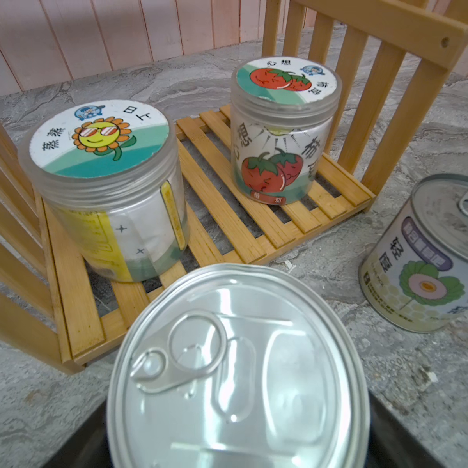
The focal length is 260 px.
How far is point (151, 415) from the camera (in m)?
0.072
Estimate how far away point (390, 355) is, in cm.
18.7
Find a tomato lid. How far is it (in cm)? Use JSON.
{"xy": [286, 81], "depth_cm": 18.6}
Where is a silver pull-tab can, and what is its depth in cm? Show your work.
Location: (235, 365)
Edges: (115, 365), (361, 365)
Size in the image = 361 - 115 = 246 px
Real size ~ 7.5 cm
Depth = focal length * real size / size in the image = 260 * 7.5 / 246 = 7.9 cm
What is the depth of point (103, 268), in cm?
17.7
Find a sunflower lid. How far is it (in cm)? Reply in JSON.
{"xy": [99, 139], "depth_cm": 14.4}
